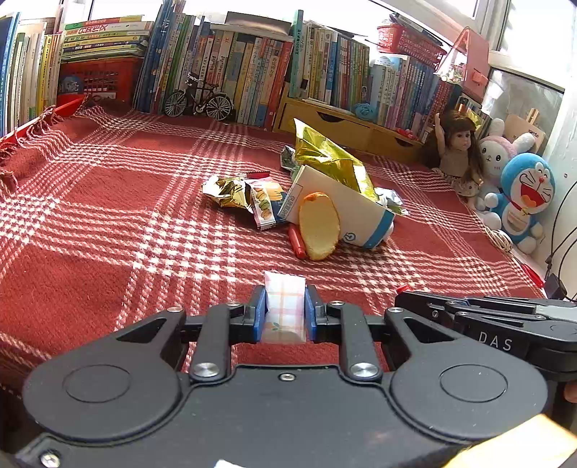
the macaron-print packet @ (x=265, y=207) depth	0.280 m
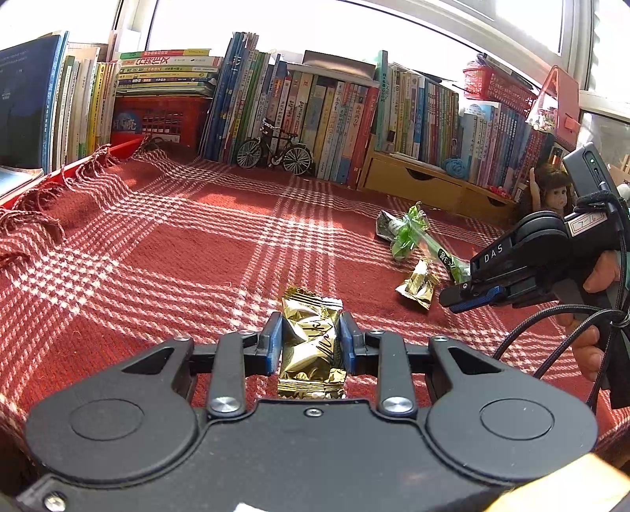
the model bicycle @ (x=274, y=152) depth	0.617 m
